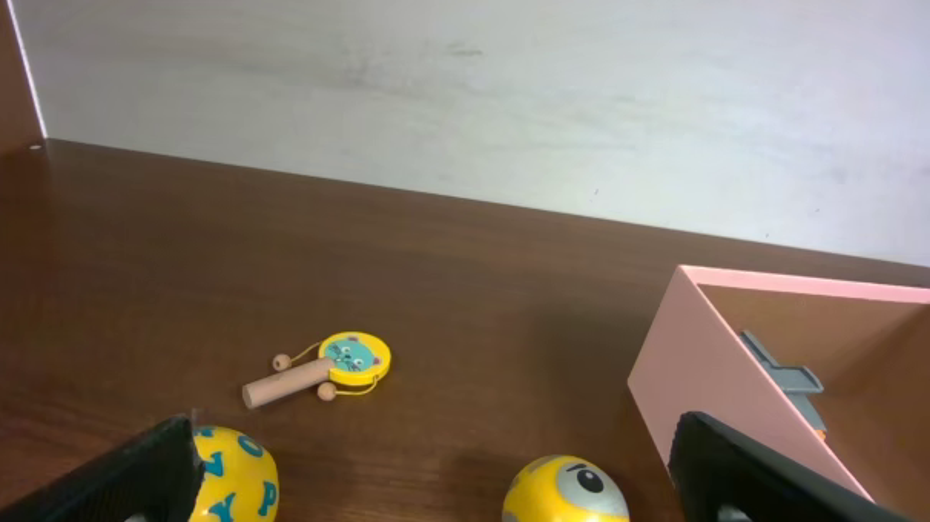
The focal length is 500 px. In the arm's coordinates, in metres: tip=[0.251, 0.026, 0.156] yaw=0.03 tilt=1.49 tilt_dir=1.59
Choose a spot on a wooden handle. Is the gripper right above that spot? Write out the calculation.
Wooden handle: pixel (283, 384)
Going straight down, the gripper lands: below the image
Gap right in the image ≈ -0.078 m
Gap up in the image ≈ 0.162 m
Image right, in the arm's axes = (cos(yaw), sin(yaw)) = (cos(0.03), sin(0.03)) = (1.000, 0.030)
Image up, in the arm's axes = (-sin(yaw), cos(yaw)) = (-0.030, 1.000)
Move = gap right × image right + gap up × image up = -0.078 × (1.000, 0.030) + 0.162 × (-0.030, 1.000) = (-0.083, 0.160) m
New position = tip + move = (0.251, 0.026) + (-0.083, 0.160) = (0.168, 0.186) m
Length of the move = √((-0.083)² + 0.160²) = 0.180 m
Lined up (within 0.02 m)? 0.180 ≥ 0.02, so no
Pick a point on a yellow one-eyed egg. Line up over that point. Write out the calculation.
Yellow one-eyed egg: pixel (563, 502)
Going straight down, the gripper lands: below the image
Gap right in the image ≈ 0.069 m
Gap up in the image ≈ 0.069 m
Image right, in the arm's axes = (cos(yaw), sin(yaw)) = (cos(0.03), sin(0.03)) = (1.000, 0.030)
Image up, in the arm's axes = (-sin(yaw), cos(yaw)) = (-0.030, 1.000)
Move = gap right × image right + gap up × image up = 0.069 × (1.000, 0.030) + 0.069 × (-0.030, 1.000) = (0.067, 0.071) m
New position = tip + move = (0.251, 0.026) + (0.067, 0.071) = (0.318, 0.097) m
Length of the move = √(0.067² + 0.071²) = 0.098 m
Lined up before the move (within 0.02 m)? 0.098 ≥ 0.02, so no
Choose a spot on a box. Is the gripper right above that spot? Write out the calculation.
Box: pixel (846, 327)
Going straight down, the gripper lands: below the image
Gap right in the image ≈ 0.293 m
Gap up in the image ≈ 0.204 m
Image right, in the arm's axes = (cos(yaw), sin(yaw)) = (cos(0.03), sin(0.03)) = (1.000, 0.030)
Image up, in the arm's axes = (-sin(yaw), cos(yaw)) = (-0.030, 1.000)
Move = gap right × image right + gap up × image up = 0.293 × (1.000, 0.030) + 0.204 × (-0.030, 1.000) = (0.287, 0.213) m
New position = tip + move = (0.251, 0.026) + (0.287, 0.213) = (0.538, 0.239) m
Length of the move = √(0.287² + 0.213²) = 0.357 m
Lined up (within 0.02 m)? 0.357 ≥ 0.02, so no
